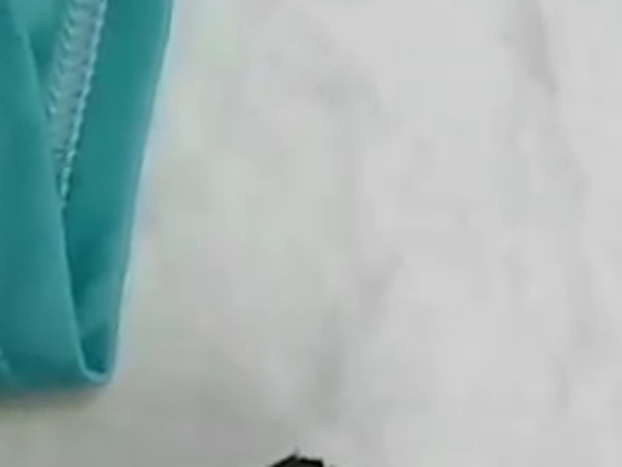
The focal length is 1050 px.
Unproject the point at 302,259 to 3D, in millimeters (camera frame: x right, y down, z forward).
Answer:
(-1, 4, 151)

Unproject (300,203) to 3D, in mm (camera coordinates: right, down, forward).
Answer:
(-1, -4, 153)

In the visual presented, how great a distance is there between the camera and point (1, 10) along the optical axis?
153 millimetres

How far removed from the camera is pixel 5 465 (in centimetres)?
15.0

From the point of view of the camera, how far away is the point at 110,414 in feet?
0.491

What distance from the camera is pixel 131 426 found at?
0.488 ft

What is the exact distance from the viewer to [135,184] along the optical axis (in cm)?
15.2

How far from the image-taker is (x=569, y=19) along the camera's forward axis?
0.154 m

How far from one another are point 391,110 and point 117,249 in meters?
0.044

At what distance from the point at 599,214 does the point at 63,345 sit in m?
0.076

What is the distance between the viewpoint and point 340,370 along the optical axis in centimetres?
14.7

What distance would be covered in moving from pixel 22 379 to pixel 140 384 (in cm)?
1.6

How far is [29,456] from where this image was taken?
0.491 feet

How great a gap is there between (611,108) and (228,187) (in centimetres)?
5.6

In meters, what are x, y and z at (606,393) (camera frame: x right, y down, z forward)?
(0.041, 0.022, 0.142)

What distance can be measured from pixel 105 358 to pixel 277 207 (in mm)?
32

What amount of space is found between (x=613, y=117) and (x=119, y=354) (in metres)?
0.078

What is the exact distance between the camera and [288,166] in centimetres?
15.4
